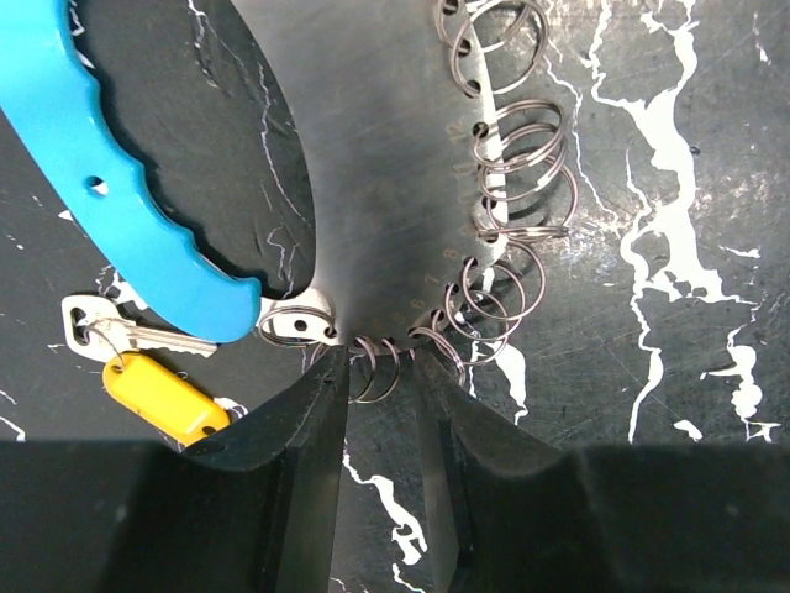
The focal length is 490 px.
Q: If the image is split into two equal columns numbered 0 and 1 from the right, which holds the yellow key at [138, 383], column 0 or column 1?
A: Column 1
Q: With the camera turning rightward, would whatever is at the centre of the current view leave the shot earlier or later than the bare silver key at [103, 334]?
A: Later
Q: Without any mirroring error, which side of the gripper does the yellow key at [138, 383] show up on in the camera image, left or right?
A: Left
